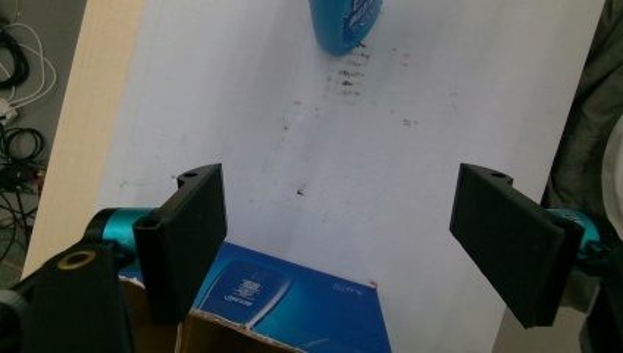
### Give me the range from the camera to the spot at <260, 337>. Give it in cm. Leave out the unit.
21.2

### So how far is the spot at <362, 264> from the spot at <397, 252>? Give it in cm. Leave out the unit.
4.2

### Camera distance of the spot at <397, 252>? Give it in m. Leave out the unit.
0.361

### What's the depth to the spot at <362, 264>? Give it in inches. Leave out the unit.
14.4

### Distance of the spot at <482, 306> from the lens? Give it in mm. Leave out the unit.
354

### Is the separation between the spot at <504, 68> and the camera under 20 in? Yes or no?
yes

